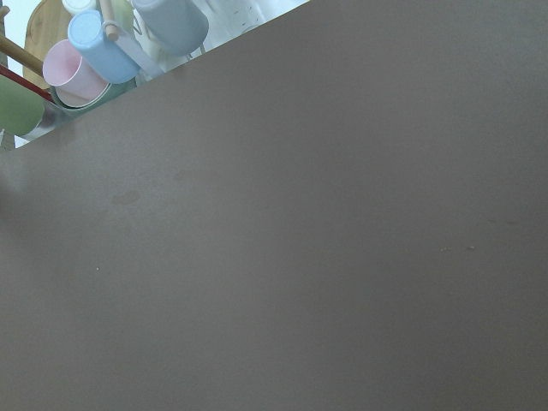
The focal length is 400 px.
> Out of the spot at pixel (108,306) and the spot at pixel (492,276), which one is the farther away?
the spot at pixel (108,306)
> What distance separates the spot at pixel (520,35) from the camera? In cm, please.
39.8 cm
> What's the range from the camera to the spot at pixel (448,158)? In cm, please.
39.3 cm
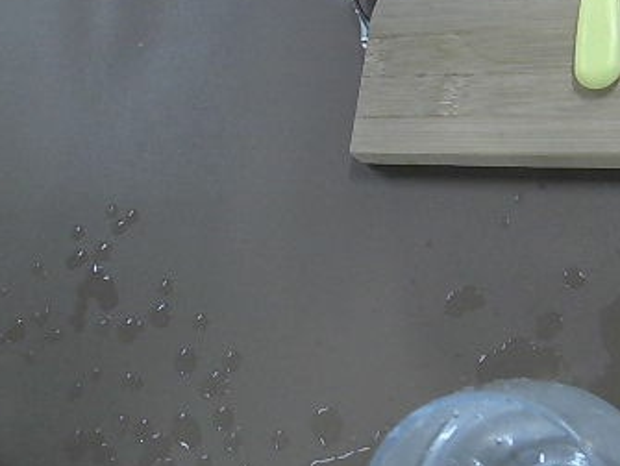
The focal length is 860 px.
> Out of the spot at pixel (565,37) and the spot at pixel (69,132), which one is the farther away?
the spot at pixel (69,132)
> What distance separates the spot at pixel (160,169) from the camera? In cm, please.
52.7 cm
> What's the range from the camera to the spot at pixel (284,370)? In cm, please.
45.1 cm
